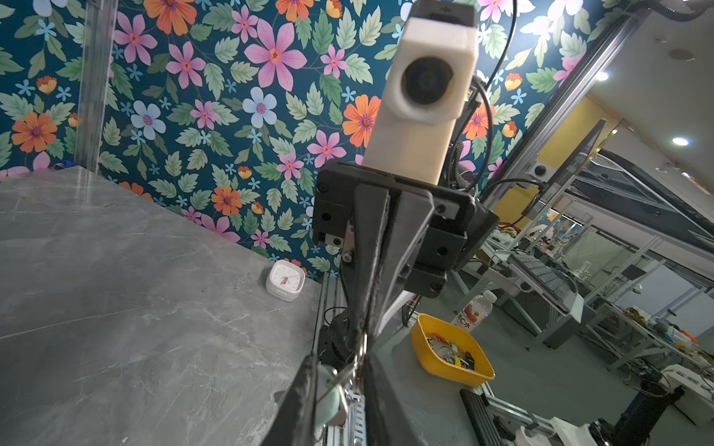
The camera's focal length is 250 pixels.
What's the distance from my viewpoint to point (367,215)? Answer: 13.8 centimetres
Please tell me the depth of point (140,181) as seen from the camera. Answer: 71.4 centimetres
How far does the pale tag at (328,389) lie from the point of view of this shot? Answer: 7.5 centimetres
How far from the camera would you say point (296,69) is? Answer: 59.7 centimetres
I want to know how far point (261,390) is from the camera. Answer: 44.0 centimetres
